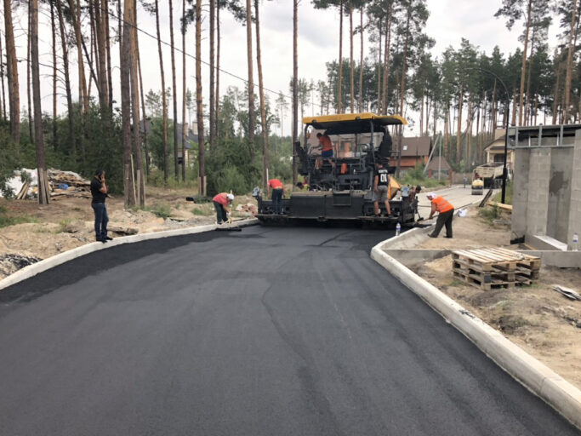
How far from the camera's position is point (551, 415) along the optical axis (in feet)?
11.2

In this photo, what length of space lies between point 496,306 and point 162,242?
775 cm

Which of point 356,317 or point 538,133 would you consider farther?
point 538,133

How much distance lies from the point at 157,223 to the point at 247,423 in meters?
11.3

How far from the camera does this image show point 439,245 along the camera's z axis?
36.8 feet

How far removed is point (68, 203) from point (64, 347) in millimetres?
14694

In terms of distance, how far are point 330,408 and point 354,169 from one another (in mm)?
11321

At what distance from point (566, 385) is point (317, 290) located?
3.71 meters

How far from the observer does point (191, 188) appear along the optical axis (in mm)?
28362

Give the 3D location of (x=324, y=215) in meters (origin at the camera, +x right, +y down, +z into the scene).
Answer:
(1.05, -0.07, 13.91)

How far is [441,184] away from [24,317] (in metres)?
47.2

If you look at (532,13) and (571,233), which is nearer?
(571,233)

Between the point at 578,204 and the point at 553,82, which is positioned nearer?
the point at 578,204

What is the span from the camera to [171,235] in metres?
12.1

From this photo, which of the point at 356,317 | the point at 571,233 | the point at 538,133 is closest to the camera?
the point at 356,317

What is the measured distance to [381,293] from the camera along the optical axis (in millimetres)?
6694

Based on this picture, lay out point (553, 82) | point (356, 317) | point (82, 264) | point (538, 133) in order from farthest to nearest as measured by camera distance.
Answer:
point (553, 82) → point (538, 133) → point (82, 264) → point (356, 317)

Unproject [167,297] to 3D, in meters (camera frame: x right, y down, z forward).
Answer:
(-1.76, 1.13, 6.32)

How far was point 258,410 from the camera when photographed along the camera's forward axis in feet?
11.1

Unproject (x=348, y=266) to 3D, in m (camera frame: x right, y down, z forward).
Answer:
(1.11, 0.92, 8.64)

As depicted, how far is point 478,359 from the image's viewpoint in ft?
14.4

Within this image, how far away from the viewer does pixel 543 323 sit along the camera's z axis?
5.30 m

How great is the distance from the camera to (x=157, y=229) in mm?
12648
